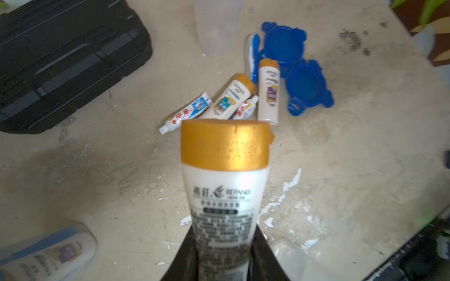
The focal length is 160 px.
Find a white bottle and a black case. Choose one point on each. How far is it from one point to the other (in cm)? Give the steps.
White bottle: pixel (269, 66), depth ≈ 29.9 cm
Black case: pixel (72, 45), depth ≈ 22.3 cm
Difference across the image ≈ 30.1 cm
Depth difference = 29.9 − 22.3 = 7.6 cm
Distance = √(difference across the image² + depth difference²) = √(30.1² + 7.6²) = 31.0 cm
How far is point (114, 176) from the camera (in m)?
0.26
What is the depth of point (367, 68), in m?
0.35
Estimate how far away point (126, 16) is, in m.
0.24
